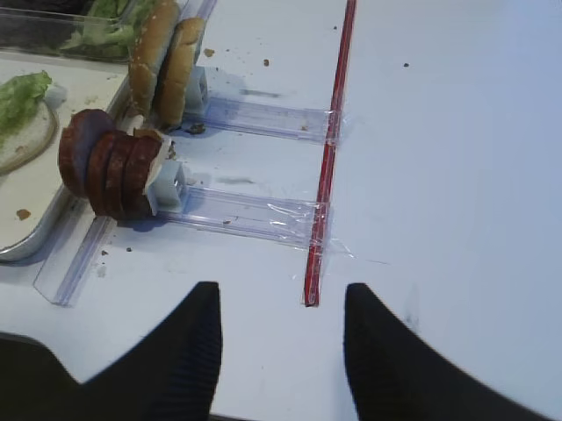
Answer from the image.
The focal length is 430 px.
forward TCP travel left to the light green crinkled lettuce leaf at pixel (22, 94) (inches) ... 11.0
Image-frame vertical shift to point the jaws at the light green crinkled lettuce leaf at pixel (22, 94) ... up
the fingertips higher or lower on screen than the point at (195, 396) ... higher
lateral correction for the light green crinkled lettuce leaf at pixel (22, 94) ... left
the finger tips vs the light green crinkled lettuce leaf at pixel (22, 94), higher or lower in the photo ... lower
